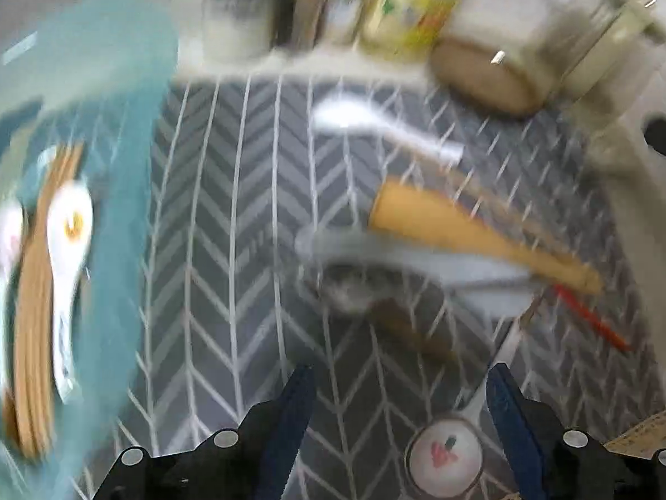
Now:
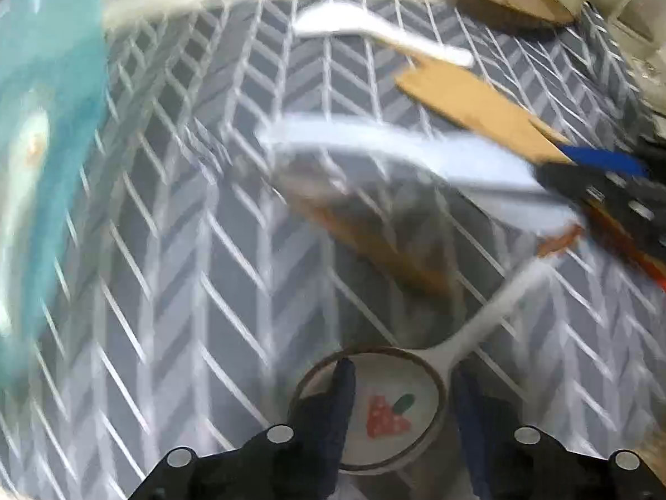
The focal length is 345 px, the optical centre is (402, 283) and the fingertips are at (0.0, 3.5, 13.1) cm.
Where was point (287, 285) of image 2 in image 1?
[345, 360]
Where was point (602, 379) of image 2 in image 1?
[560, 407]
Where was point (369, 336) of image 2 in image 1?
[407, 397]
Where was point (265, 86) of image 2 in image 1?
[300, 188]
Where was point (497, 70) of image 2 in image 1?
[482, 161]
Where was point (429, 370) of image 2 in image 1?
[465, 421]
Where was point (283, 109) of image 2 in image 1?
[320, 214]
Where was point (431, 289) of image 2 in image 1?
[446, 358]
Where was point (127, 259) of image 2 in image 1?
[206, 340]
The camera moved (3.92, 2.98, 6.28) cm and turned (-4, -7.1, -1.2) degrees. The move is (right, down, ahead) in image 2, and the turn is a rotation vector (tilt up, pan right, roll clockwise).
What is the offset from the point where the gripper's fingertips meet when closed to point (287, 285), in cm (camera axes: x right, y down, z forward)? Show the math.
In image 1: (345, 360)
Lens distortion: small
Without the rotation = (345, 360) rotated by (4, 7.1, 1.2) degrees = (387, 333)
Parallax in x = 387 − 287 = 100 px
Pixels from centre = 387 − 402 = -15 px
Depth = (focal length × move right − pixels from centre × move ahead) ÷ parallax = (345 × 3.92 − (-15) × 6.28) ÷ 100 = (1352.4 − (-94.2)) ÷ 100 = 1446.6 ÷ 100 = 14.5 cm
Right of the camera ≈ -5.0 cm
Down from the camera ≈ 0.1 cm
From the fingertips = (right, down, depth) − fingertips = (-5.0, 0.1, 14.5) − (0.0, 3.5, 13.1) = (-5.0, -3.4, 1.4) cm
Between the fingers? no
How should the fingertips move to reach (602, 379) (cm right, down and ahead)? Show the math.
In image 1: (560, 407)
Lens distortion: too large to triangulate
Estimated depth ≈ 15.4 cm
Right of the camera ≈ 10.5 cm
Down from the camera ≈ 5.0 cm
From the fingertips = (right, down, depth) − fingertips = (10.5, 5.0, 15.4) − (0.0, 3.5, 13.1) = (10.5, 1.5, 2.3) cm
Between the fingers? no
